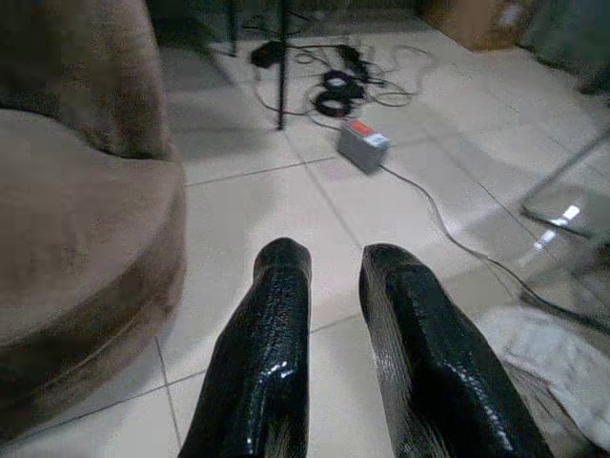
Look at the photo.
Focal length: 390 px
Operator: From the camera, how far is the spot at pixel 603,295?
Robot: roughly 100.7 cm
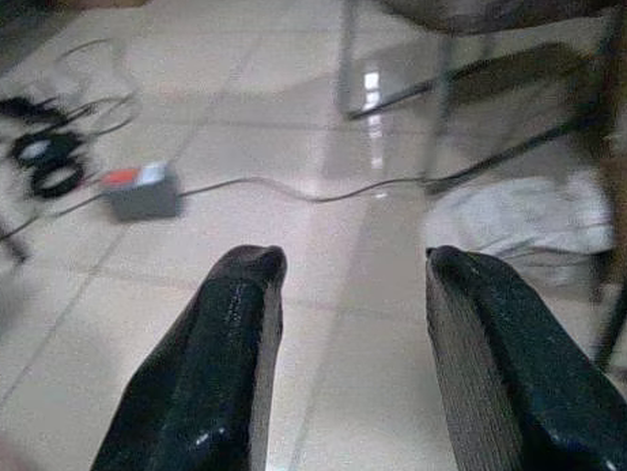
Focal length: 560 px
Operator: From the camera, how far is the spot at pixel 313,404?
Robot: roughly 88.9 cm
